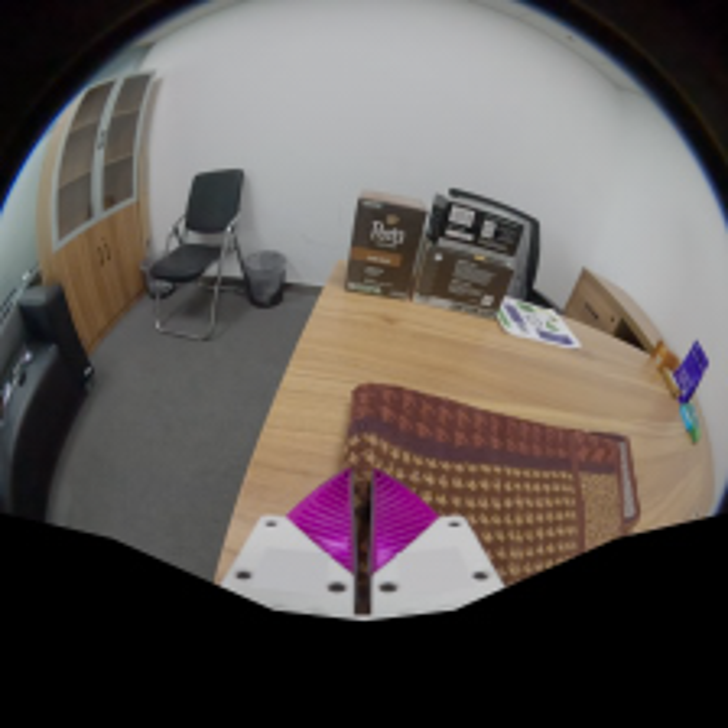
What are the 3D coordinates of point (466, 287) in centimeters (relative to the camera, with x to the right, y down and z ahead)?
(15.3, -11.4, 40.0)

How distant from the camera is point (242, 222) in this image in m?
1.441

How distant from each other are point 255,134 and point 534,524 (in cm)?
180.7

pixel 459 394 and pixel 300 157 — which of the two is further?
pixel 300 157

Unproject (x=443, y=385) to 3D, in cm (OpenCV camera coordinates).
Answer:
(8.8, 2.4, 30.7)

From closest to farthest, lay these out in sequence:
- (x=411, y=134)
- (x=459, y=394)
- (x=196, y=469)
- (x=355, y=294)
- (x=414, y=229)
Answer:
(x=459, y=394) → (x=414, y=229) → (x=355, y=294) → (x=196, y=469) → (x=411, y=134)

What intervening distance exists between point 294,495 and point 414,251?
334 millimetres

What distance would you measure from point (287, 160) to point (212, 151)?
19.79 inches

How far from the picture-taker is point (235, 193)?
3.983ft

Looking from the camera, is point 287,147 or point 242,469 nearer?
point 242,469

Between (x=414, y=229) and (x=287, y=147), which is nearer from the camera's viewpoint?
(x=414, y=229)

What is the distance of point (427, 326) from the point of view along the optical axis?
0.384 m

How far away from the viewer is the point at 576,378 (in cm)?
35.9

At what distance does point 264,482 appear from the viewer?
0.199 meters

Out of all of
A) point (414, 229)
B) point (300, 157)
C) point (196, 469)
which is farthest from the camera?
point (300, 157)

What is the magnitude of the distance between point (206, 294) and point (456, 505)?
1920mm

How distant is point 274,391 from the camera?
118.6 centimetres

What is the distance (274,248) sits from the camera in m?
1.561

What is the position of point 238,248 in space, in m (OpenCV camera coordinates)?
(-0.712, -0.649, 1.410)

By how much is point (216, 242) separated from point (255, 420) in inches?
47.26

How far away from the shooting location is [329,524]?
0.313ft

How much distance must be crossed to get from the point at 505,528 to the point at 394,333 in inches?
10.32

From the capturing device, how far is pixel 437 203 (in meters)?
0.359
